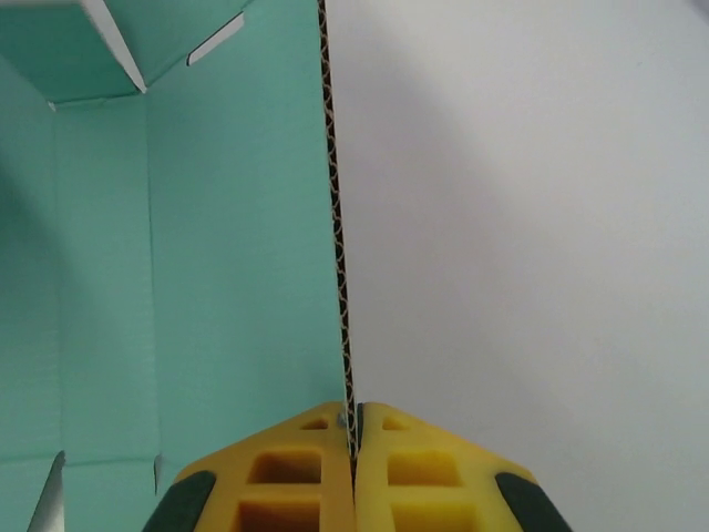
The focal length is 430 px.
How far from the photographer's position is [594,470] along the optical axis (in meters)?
0.226

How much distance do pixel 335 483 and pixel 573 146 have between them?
11.75 inches

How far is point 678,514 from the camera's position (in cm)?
22.7

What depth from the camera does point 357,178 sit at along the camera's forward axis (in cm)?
25.1

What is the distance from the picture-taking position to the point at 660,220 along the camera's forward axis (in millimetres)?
290

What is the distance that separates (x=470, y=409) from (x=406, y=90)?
0.648ft

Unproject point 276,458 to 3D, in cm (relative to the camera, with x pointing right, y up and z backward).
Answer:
(-1.4, -3.2, -7.2)

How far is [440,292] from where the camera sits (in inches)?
9.42

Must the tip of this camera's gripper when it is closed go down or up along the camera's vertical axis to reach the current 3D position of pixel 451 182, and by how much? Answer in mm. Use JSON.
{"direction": "up", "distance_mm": 86}

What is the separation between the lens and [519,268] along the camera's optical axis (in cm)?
25.5

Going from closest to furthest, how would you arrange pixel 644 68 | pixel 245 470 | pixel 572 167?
pixel 245 470, pixel 572 167, pixel 644 68

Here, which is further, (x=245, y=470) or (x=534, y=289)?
(x=534, y=289)

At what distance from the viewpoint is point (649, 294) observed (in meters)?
0.268

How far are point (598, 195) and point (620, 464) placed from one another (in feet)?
0.538

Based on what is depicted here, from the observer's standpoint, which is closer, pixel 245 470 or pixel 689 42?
pixel 245 470

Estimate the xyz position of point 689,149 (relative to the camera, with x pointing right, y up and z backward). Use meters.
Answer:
(0.246, 0.086, -0.317)

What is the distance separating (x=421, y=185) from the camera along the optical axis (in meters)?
0.259

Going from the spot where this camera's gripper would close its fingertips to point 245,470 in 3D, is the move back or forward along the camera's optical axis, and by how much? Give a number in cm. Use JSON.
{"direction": "back", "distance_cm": 2.8}

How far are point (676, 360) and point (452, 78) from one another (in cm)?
22.6

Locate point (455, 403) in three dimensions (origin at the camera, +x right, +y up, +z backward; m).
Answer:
(0.051, -0.071, -0.221)

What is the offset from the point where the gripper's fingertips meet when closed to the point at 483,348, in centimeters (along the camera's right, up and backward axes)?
(6.8, -0.9, -14.1)

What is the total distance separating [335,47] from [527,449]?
10.37 inches

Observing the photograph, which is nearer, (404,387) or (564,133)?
(404,387)

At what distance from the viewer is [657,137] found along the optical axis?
0.314 metres

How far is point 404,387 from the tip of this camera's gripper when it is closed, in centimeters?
13.0

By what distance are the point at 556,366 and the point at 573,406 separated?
22 mm

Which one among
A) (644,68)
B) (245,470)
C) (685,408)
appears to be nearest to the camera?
(245,470)
